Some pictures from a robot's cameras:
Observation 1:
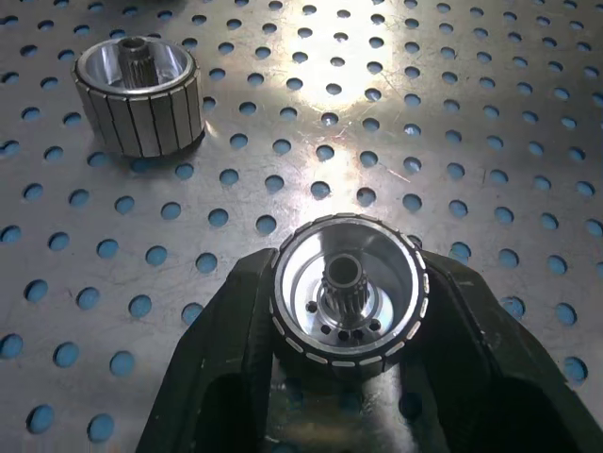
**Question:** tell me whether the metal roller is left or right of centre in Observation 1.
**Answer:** Left.

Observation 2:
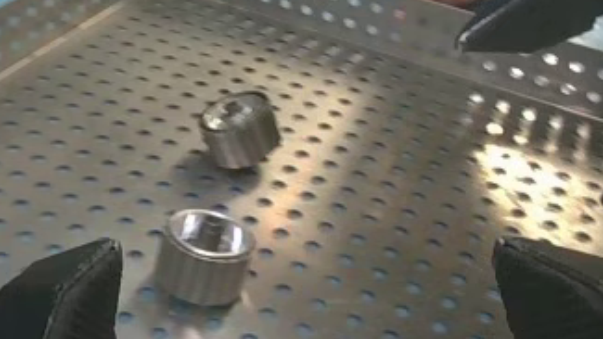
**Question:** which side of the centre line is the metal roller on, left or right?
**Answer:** Left.

